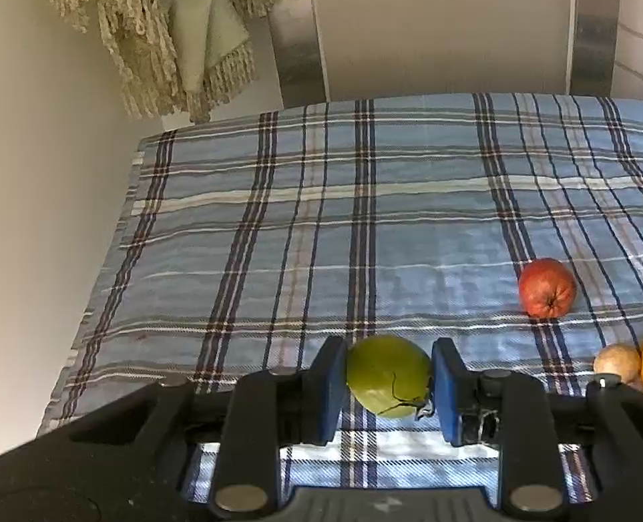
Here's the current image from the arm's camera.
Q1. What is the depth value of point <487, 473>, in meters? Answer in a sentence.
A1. Point <487, 473> lies at roughly 0.20 meters from the camera.

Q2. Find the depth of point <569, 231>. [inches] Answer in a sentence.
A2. The estimated depth of point <569, 231> from the camera is 12 inches.

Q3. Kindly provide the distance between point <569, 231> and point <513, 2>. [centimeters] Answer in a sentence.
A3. From point <569, 231> to point <513, 2> it is 29 centimeters.

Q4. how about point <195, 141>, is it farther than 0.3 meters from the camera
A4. Yes

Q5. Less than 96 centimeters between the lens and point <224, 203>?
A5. Yes

